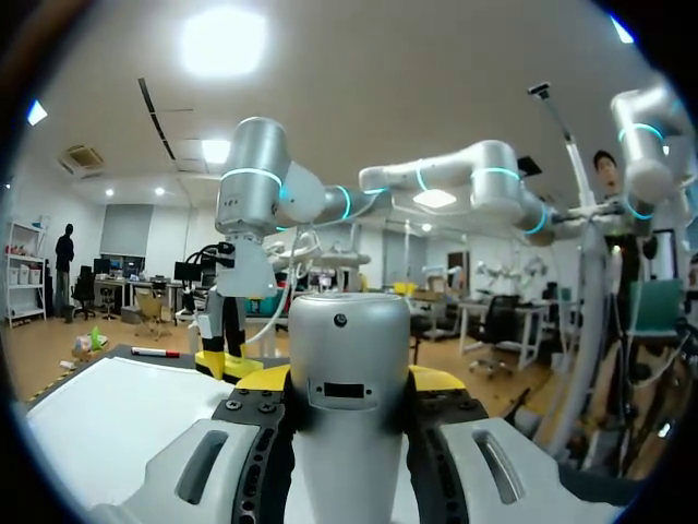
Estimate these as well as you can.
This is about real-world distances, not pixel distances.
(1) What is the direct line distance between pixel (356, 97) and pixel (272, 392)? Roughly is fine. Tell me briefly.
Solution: approx 2.3 meters
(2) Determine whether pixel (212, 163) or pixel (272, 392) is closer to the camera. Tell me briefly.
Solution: It looks like pixel (272, 392) is nearer.
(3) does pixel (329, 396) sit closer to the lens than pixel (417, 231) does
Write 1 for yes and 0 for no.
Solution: 1
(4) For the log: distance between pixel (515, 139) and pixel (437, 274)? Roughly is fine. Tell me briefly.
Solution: Around 2.8 meters.
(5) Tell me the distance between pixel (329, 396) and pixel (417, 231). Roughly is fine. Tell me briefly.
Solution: About 5.1 meters apart.
